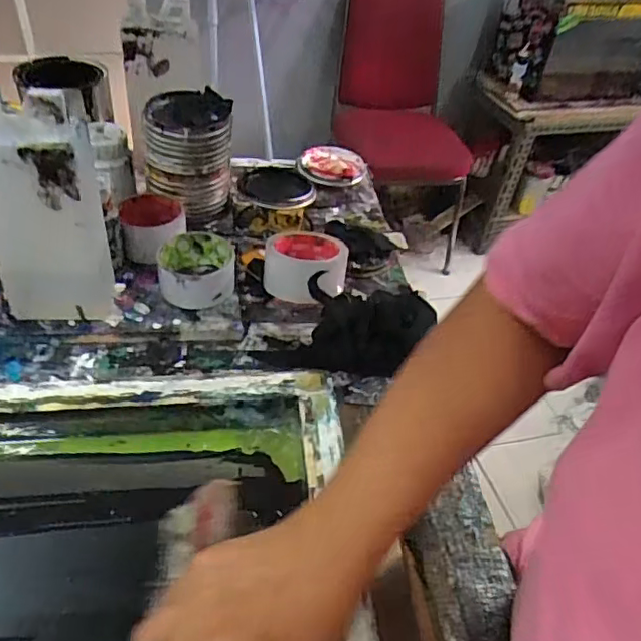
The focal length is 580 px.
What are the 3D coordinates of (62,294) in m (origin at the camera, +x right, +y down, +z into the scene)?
(-0.257, -0.026, 0.566)

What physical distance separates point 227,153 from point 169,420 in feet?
1.151

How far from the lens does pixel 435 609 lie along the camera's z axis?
42.8cm

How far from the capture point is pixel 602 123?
6.948 feet

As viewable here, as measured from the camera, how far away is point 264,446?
0.501m

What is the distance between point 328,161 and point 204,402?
0.536 metres

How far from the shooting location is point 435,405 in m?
0.367

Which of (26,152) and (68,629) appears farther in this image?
(26,152)

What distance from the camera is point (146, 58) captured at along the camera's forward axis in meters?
0.709

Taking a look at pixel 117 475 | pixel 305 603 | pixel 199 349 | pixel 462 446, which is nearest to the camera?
pixel 305 603

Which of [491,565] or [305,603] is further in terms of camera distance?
[491,565]

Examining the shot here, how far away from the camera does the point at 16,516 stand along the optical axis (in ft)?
1.428

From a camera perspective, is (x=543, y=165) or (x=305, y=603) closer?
(x=305, y=603)

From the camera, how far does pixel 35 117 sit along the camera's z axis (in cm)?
47.0

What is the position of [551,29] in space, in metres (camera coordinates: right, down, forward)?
(0.753, -0.948, 1.936)

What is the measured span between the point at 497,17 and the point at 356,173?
1.649 meters

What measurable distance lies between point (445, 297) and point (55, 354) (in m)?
1.667

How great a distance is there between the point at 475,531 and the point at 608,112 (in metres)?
2.035

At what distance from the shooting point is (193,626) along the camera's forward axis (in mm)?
296

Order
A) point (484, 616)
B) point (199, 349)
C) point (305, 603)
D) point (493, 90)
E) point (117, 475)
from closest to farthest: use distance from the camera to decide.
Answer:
point (305, 603) → point (484, 616) → point (117, 475) → point (199, 349) → point (493, 90)

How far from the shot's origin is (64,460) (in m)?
0.475

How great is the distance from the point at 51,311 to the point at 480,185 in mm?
1889

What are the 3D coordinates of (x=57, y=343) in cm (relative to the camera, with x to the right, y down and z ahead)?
(-26.6, 2.4, 57.5)
